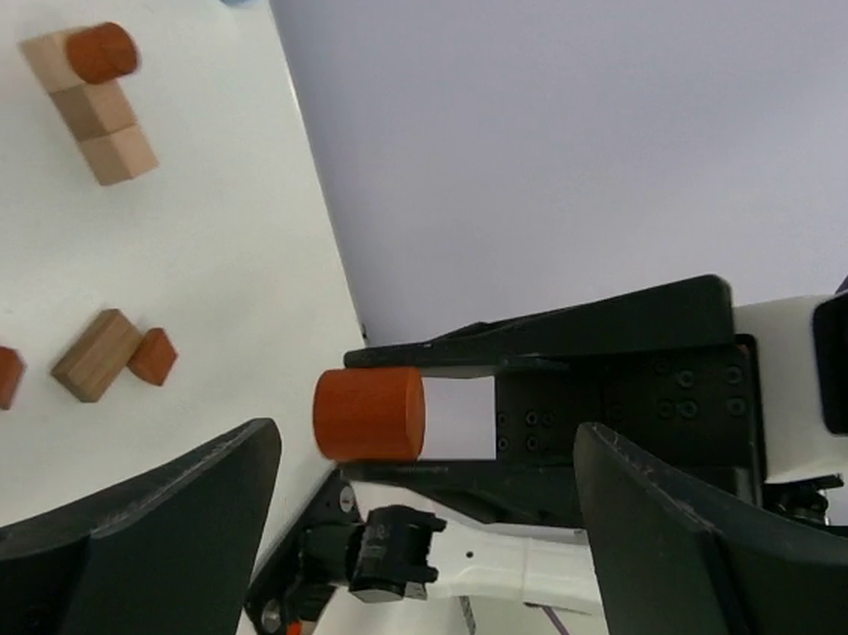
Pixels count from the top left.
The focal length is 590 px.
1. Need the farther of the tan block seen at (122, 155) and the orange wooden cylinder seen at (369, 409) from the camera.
the tan block
